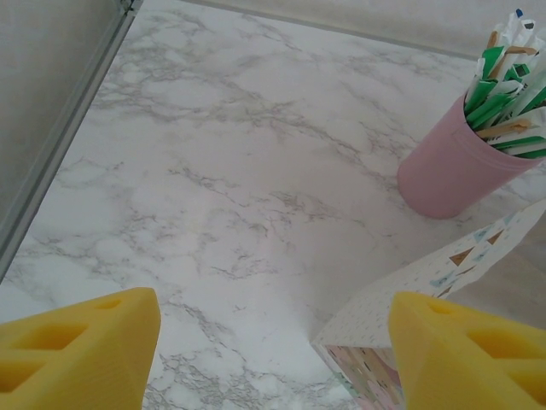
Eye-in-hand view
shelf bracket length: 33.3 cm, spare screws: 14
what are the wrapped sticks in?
they're in the pink cup.

What's the distance from my viewpoint to the spot at (237, 185) in mm? Leave out the unit.
450

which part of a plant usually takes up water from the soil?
the roots

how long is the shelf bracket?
the shelf bracket is 33.3 cm long.

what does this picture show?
a robot gripper's yellow fingers are over a marble-patterned surface with a pink cup of wrapped sticks and a patterned, open box-like item.

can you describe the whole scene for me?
a white surface with grey marble veins fills most of the view, with a pale wall behind it and a grey metal-looking edge on the left. a pink cup full of green and white wrapped sticks is on the right, near a pale box-like item with a triangle pattern. two yellow gripper fingers poke in from the bottom corners.

How far back from the lens is the bare grey-veined marble tabletop at (222, 171) in mm? Leave out the unit.
456

